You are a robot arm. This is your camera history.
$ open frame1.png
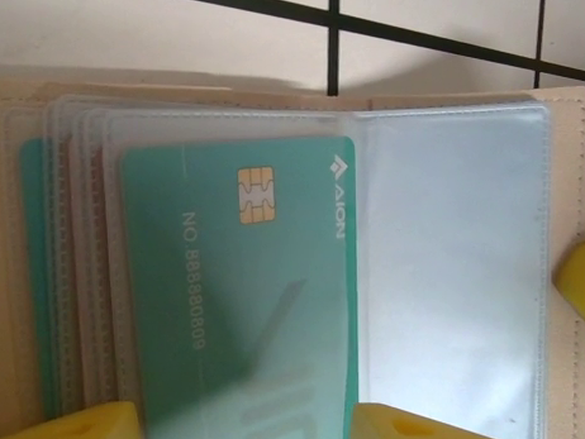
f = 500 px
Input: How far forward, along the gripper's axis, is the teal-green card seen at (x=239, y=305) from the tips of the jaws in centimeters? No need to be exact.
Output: 2 cm
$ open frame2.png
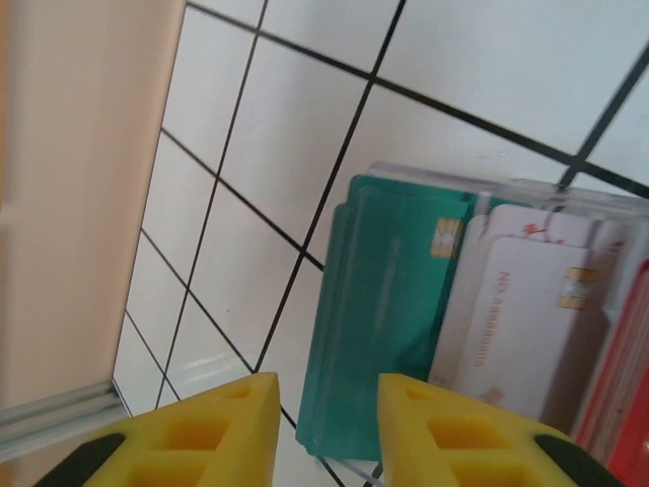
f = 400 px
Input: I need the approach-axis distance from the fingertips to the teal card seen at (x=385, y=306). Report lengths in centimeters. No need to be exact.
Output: 3 cm
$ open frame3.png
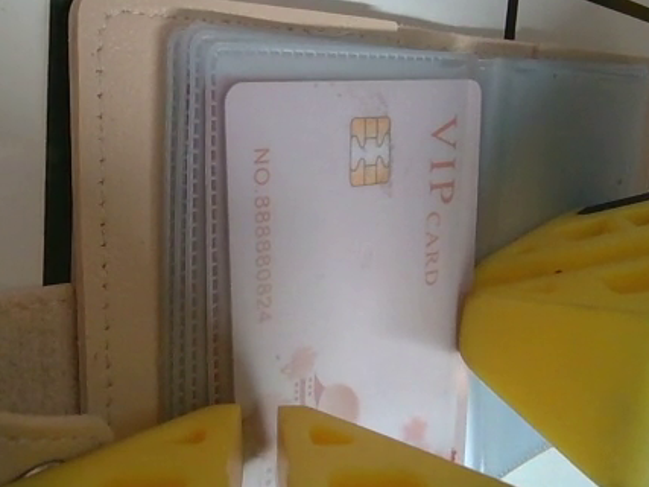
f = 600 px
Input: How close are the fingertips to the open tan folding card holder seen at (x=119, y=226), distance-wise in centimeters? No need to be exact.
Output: 4 cm
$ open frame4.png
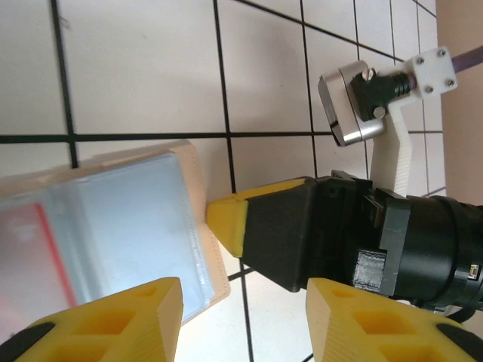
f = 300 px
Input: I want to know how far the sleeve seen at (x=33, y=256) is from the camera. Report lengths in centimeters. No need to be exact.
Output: 13 cm
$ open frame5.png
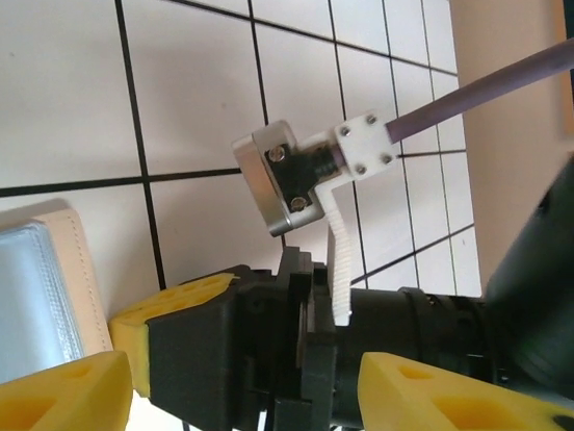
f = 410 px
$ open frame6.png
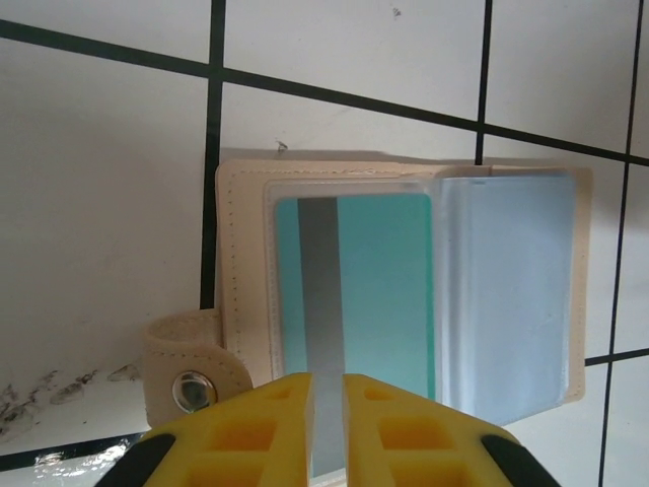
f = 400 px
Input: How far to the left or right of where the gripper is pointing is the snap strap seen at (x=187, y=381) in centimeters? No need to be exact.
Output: left 3 cm
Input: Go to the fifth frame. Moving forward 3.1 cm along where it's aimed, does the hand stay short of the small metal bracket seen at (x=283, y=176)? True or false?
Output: true
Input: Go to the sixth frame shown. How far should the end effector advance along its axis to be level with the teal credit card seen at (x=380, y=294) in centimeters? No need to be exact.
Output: 4 cm
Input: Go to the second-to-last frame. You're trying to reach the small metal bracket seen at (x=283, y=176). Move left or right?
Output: right
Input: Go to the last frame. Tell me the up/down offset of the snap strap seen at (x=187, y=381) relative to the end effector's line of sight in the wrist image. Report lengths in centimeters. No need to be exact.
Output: up 1 cm
